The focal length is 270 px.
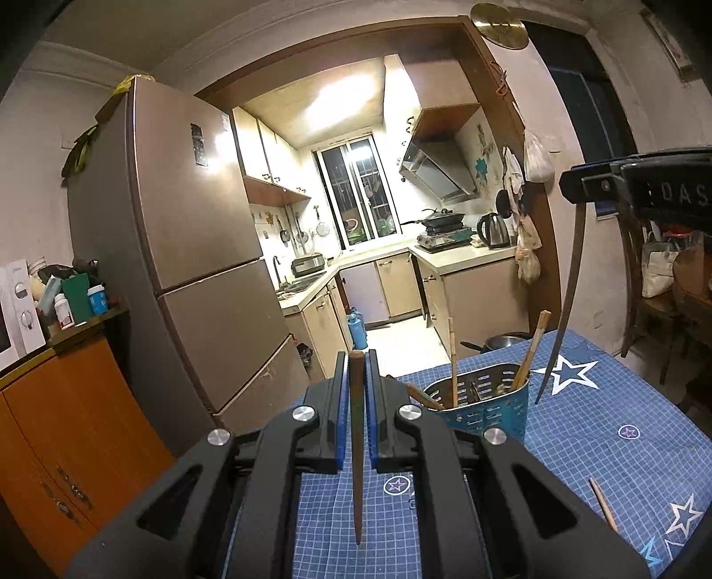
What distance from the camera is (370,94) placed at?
2070 millimetres

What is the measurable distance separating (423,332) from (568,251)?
66.56 inches

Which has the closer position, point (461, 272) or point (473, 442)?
point (473, 442)

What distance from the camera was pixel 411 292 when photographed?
291.0cm

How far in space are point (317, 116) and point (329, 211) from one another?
1.246 metres

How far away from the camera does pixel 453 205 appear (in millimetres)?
2470

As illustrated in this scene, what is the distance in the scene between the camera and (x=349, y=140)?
3.075 m

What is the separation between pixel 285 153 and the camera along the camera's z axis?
8.205 feet

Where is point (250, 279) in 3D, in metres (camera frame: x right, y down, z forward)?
(-0.394, -0.056, 0.954)

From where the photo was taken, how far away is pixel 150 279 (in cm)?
55.3

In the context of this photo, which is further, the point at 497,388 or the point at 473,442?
the point at 497,388

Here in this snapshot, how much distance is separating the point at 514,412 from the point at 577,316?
4.275 ft

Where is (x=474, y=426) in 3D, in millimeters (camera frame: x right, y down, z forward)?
(151, 171, 302)

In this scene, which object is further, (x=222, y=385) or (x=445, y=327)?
(x=445, y=327)

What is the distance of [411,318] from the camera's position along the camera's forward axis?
3047 mm

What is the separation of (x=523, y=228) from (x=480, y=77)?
864 millimetres

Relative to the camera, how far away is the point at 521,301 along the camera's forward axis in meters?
1.434

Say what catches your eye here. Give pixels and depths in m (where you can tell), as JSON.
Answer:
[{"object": "dark brown chopstick", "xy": [357, 468]}, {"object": "perforated blue-and-metal utensil holder", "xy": [485, 410], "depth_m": 0.294}, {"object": "loose chopstick", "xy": [603, 503]}, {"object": "blue star tablecloth", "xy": [601, 446]}]
